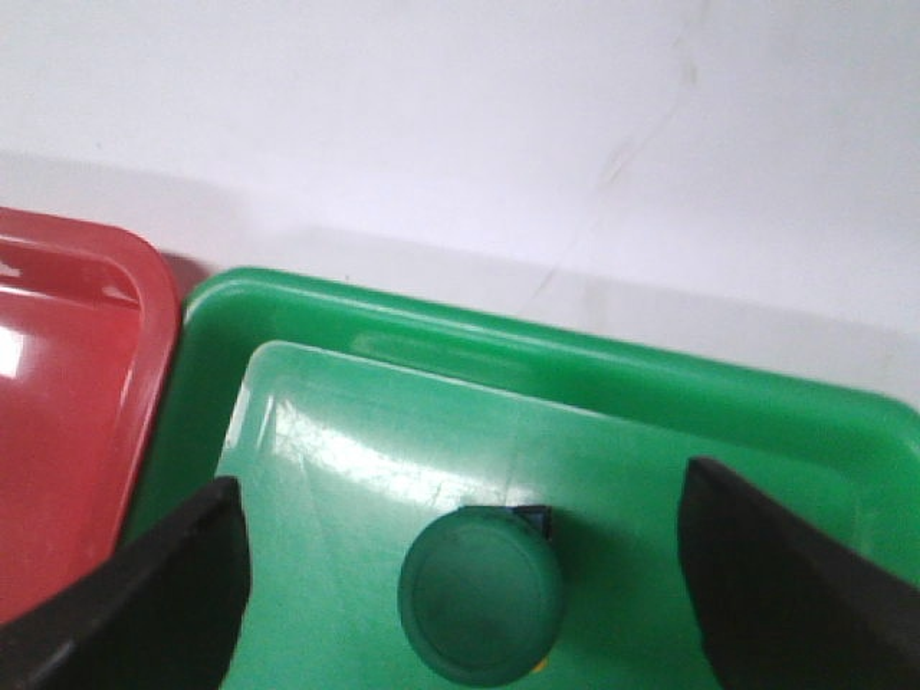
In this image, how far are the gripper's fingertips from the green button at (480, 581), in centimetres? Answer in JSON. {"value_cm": 4.9}
